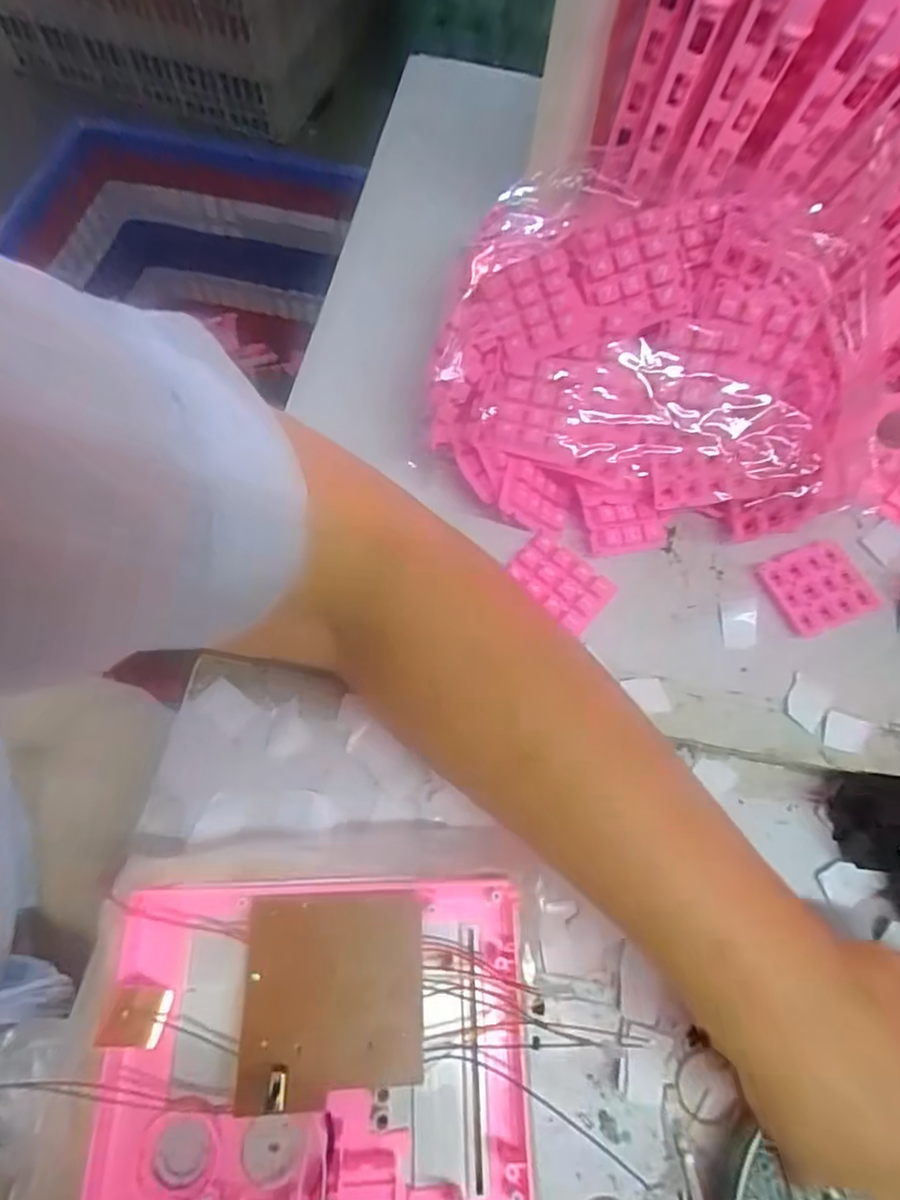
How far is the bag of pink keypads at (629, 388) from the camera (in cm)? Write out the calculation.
Edges: (435, 362), (880, 362)
Actual span: about 26.8 cm
Span in pixels = 880 - 435 = 445 px
Focal length: about 600 px
Depth = focal length * actual span / span in pixels = 600 * 26.8 / 445 = 36.1 cm
